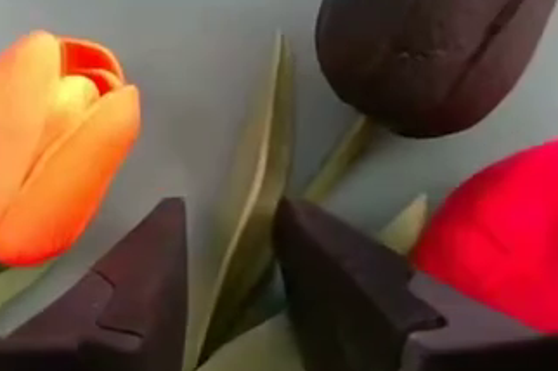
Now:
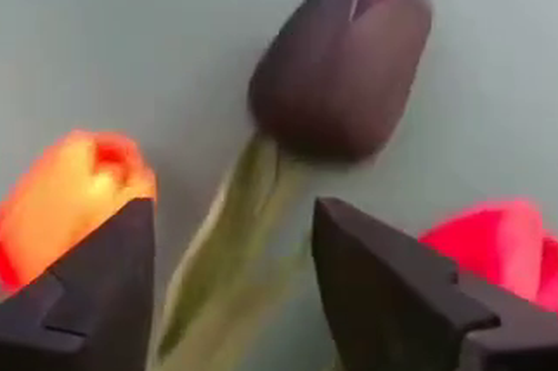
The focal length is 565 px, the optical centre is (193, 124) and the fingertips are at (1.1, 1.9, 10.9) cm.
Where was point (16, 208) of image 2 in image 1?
out of view
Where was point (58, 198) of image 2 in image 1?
[15, 108]
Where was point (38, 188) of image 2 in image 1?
out of view
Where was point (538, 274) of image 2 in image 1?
out of view
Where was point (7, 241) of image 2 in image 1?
out of view
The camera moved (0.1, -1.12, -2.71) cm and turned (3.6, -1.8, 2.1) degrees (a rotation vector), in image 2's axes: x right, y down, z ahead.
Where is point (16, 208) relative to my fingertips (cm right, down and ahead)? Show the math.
In image 1: out of view, so can't triangulate
Estimated depth ~ 11.8 cm
Right of the camera = (x - centre x) * depth / focal length = (16 - 193) * 11.8 / 565 = -3.7 cm
Down from the camera = (y - centre y) * depth / focal length = (208 - 124) * 11.8 / 565 = 1.8 cm
Offset = (right, down, depth) - fingertips = (-3.7, 1.8, 11.8) - (1.1, 1.9, 10.9) = (-4.8, -0.1, 0.9) cm
Between the fingers? maybe
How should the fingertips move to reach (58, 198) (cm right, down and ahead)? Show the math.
In image 1: (15, 108)
Lens distortion: small
With the camera's turn undone = (15, 108) rotated by (-3.6, 1.8, -2.1) degrees = (34, 150)
Shift in y = 150 - 198 = -48 px
Pixels from centre = 150 - 124 = 26 px
Depth = (focal length * move down - pixels from centre * move ahead) / shift = (565 * (-1.12) - 26 * (-2.71)) / (-48) = (-632.8 - (-70.46)) / (-48) = -562.34 / (-48) = 11.7 cm
Right of the camera = (x - centre x) * depth / focal length = (58 - 193) * 11.7 / 565 = -2.8 cm
Down from the camera = (y - centre y) * depth / focal length = (198 - 124) * 11.7 / 565 = 1.5 cm
Offset = (right, down, depth) - fingertips = (-2.8, 1.5, 11.7) - (1.1, 1.9, 10.9) = (-3.9, -0.4, 0.8) cm
Between the fingers? maybe
